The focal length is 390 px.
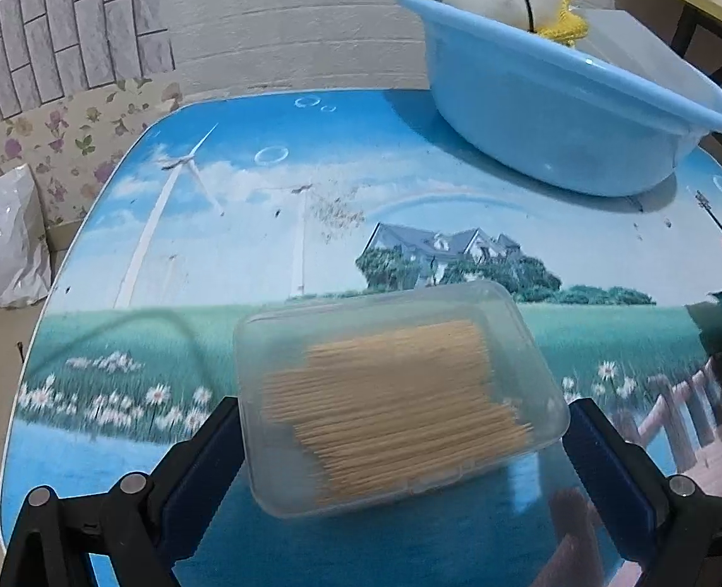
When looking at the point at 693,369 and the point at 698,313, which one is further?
the point at 698,313

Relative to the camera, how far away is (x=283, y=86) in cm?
70.0

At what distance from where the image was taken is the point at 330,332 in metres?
0.138

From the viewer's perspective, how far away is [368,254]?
0.584 ft

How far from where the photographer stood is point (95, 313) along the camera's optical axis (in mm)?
158

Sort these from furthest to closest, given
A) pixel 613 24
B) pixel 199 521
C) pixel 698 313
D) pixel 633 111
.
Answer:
pixel 613 24
pixel 698 313
pixel 633 111
pixel 199 521

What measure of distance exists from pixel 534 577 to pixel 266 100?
34.4 cm

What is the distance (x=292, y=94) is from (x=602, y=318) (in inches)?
11.09

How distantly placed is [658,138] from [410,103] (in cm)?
19.0

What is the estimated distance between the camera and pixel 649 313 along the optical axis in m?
0.156

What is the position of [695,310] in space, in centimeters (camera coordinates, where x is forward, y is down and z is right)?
(15.7, 1.0, 18.5)

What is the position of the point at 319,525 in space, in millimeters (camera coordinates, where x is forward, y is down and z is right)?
(108, 74, -15)

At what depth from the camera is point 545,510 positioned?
10.7cm

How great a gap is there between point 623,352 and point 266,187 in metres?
0.202

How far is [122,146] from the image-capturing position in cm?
73.6

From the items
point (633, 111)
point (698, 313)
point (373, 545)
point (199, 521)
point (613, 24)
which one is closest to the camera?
point (199, 521)

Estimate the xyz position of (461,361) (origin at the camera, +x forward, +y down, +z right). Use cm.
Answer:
(12.9, 2.3, 3.4)

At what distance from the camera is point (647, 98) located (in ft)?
0.367

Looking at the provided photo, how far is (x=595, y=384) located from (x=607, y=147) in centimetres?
12.1

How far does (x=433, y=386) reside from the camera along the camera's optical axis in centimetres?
12.2

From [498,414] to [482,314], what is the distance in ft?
0.140

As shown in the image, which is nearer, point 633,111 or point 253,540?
point 253,540

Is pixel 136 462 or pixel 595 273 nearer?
pixel 136 462
